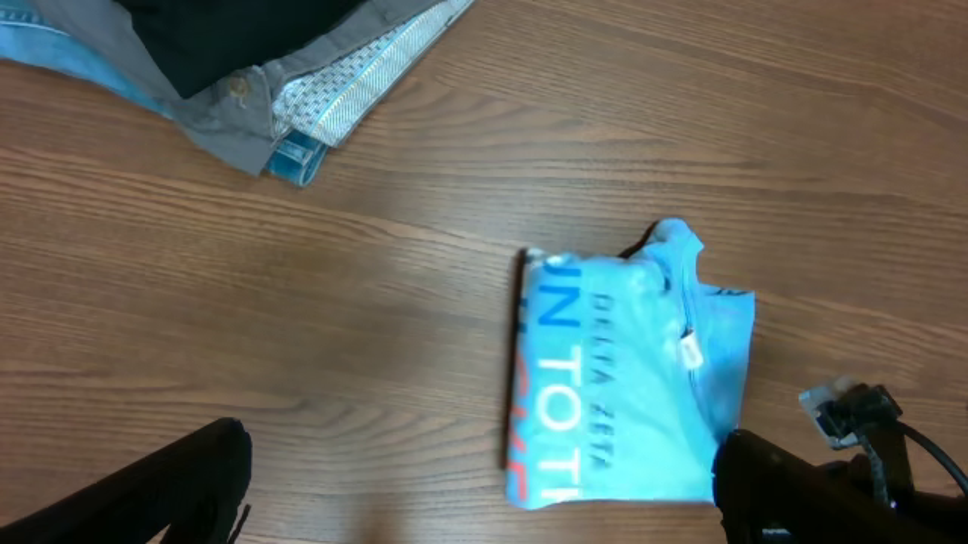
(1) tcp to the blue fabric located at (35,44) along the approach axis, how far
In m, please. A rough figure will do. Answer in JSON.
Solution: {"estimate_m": 0.30}
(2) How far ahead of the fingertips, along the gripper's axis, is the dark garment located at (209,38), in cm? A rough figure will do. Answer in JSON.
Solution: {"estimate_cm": 24}
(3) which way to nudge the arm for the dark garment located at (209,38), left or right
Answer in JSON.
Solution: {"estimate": "left"}
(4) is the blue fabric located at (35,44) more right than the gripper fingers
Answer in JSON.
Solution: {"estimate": false}
